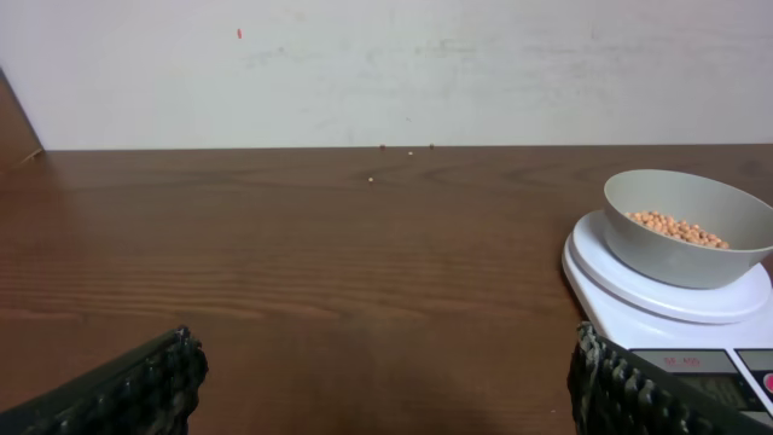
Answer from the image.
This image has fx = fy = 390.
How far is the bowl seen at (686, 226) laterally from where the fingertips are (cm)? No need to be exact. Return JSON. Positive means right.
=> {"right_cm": 26}
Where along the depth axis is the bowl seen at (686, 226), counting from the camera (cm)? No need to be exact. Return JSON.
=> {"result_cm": 34}
